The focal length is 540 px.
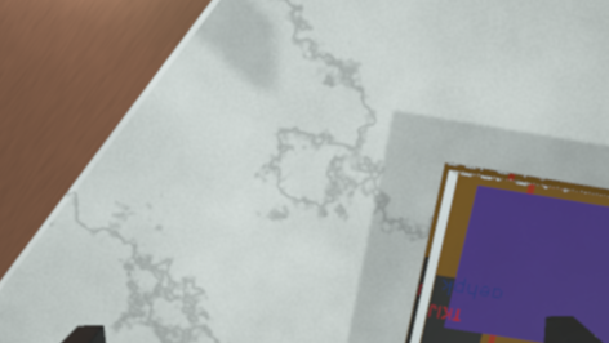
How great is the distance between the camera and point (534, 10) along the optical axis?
0.151m

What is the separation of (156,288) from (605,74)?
147 millimetres

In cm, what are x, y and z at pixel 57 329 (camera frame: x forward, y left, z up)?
(17.1, 7.8, -5.0)

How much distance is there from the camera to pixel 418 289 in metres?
0.166

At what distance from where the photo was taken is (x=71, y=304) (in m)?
0.169

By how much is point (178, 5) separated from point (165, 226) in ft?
2.774

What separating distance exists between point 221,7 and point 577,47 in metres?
0.100

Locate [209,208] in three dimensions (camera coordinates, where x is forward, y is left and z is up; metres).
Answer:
(0.162, 0.028, -0.011)

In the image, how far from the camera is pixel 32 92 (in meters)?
0.965

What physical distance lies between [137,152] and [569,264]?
0.127 meters

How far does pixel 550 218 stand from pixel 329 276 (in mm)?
65

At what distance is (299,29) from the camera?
15.2 centimetres

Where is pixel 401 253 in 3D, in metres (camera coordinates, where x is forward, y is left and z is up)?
(0.165, -0.030, -0.025)

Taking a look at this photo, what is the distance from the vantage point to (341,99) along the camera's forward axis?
15.6 cm

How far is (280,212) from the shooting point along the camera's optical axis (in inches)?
6.40

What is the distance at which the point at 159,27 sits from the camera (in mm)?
941

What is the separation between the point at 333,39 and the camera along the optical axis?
152 millimetres
